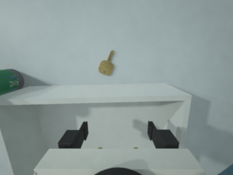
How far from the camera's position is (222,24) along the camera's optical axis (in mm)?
221

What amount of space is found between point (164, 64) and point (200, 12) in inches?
4.21

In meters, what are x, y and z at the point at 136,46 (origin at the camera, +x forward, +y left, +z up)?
(0.226, -0.038, 0.077)

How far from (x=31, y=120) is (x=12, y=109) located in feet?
0.165

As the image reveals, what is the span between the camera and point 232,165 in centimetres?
109.9

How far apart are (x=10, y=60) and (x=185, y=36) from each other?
1.106 ft

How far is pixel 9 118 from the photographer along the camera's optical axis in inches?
7.12

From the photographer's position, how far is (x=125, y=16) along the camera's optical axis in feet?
0.700

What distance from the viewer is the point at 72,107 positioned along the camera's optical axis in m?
0.247

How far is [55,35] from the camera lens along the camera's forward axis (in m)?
0.217

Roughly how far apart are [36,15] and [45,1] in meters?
0.029

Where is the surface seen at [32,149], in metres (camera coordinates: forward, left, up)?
(0.227, 0.167, -0.123)

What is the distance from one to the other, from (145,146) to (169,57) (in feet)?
0.672

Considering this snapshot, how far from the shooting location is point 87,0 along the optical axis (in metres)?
0.206

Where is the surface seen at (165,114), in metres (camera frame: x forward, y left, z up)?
(0.227, -0.094, -0.052)

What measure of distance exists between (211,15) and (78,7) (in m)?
0.238

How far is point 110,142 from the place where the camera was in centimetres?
26.9

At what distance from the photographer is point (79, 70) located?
23.3cm
